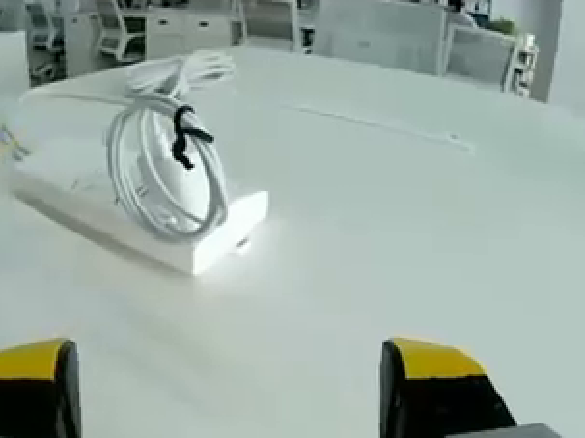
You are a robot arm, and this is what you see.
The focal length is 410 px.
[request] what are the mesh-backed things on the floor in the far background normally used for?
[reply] sitting on at a desk
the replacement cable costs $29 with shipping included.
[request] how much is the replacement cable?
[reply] $29
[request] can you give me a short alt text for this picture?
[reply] gripper view of a bundled white cable on a white tabletop in an office
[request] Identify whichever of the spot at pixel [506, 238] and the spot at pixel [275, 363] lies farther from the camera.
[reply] The spot at pixel [506, 238].
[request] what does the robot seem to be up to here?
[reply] it looks like the open gripper is approaching a coiled cable on a white surface.
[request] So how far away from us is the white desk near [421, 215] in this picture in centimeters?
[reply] 33.9 cm.
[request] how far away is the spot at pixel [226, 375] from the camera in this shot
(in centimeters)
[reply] 18.3 cm.
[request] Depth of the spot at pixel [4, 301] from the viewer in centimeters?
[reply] 19.2 cm.
